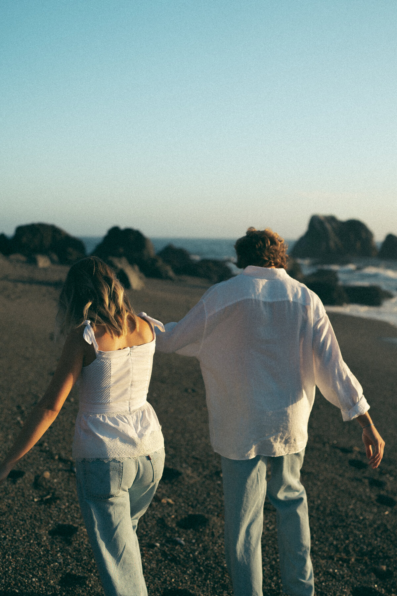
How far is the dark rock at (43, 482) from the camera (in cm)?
326.2
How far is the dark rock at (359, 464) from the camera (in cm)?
399.6
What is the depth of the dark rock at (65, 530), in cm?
279.3
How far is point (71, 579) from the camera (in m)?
2.377
